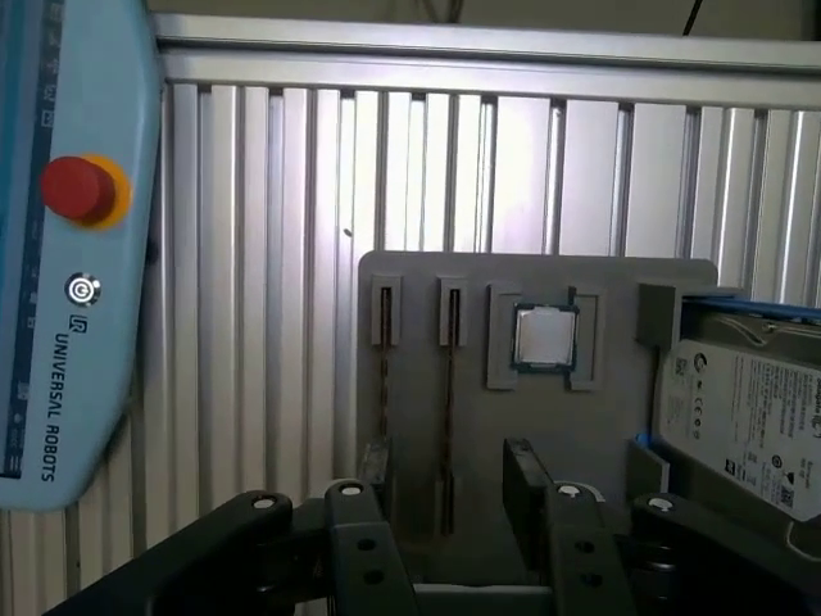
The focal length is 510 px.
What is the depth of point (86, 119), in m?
0.246
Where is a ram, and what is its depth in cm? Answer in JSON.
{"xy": [450, 424], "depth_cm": 28.9}
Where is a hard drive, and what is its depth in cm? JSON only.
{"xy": [744, 411], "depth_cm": 21.8}
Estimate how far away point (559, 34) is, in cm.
28.0
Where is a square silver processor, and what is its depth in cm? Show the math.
Position in the image: (544, 335)
Opposite edges: (542, 367), (547, 305)
Size in the image = sqrt((547 - 542)^2 + (367 - 305)^2) = 62 px
Physical size ≈ 3.4 cm
Depth = focal length * physical size / size in the image = 510 * 3.4 / 62 = 28.0 cm
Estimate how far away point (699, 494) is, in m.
0.248
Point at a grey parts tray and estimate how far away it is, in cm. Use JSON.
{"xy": [603, 276], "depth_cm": 28.7}
